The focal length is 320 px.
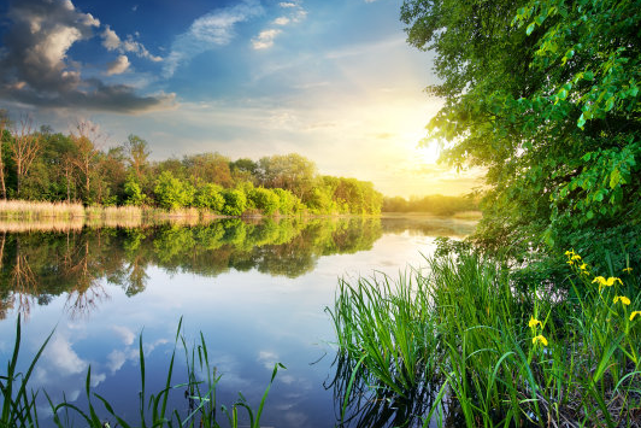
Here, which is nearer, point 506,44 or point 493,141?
point 493,141

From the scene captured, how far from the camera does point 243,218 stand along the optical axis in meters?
38.3

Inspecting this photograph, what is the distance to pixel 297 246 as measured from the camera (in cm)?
1335

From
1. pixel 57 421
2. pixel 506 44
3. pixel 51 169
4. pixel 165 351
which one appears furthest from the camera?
pixel 51 169

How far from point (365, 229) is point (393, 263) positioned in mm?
15374

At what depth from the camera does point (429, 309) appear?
3.36 meters

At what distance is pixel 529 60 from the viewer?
5570 millimetres

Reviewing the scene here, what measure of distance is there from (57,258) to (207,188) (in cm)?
3211

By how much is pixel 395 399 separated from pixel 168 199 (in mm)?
37145

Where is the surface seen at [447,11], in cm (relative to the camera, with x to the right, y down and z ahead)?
(294, -465, 723)

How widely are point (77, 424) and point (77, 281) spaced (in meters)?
5.22

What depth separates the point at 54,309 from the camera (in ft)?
16.4

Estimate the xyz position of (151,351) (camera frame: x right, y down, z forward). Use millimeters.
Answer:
(-1882, 1539, 3742)

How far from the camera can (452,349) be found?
2.08m

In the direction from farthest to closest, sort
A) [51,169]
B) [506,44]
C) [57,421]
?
[51,169], [506,44], [57,421]

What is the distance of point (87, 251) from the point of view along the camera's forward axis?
33.1 feet

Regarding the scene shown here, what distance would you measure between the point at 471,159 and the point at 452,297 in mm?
5820

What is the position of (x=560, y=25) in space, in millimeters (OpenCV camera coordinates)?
(2518, -1965, 3212)

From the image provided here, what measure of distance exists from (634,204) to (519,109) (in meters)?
2.17

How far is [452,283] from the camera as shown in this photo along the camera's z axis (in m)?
3.43

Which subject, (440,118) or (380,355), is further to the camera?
(440,118)

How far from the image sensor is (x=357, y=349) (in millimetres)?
2995

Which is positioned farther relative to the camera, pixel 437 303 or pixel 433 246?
pixel 433 246
